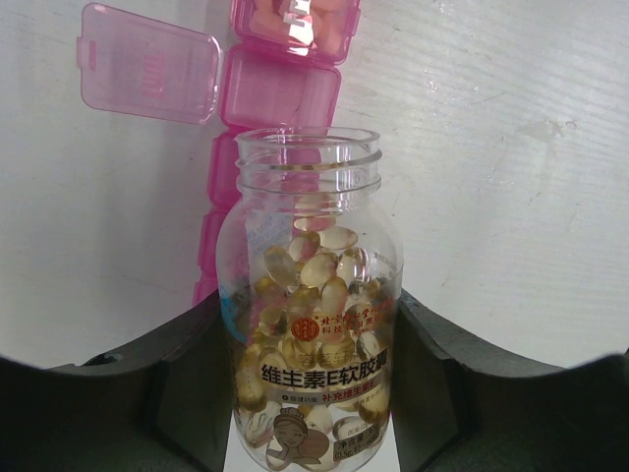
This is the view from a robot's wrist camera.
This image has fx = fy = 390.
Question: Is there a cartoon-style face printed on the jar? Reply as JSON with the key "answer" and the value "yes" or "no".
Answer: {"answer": "yes"}

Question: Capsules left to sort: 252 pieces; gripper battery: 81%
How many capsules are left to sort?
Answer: 252 pieces

Question: Need depth of the point at 286,93 from the camera.
Answer: 13.8 centimetres

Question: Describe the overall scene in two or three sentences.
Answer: A clear jar of yellowish softgel capsules, with Chinese text on its label, is between the dark gripper fingers. Behind it, a translucent pink pill organizer lies on a pale, scuffed surface. One of the organizer's compartments is open and empty, and the one at the top edge of the photo holds pinkish tablets.

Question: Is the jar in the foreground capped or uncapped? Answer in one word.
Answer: Uncapped

Question: Where along the depth axis is pixel 501,244, counting from the camera?
Answer: 19.1 centimetres

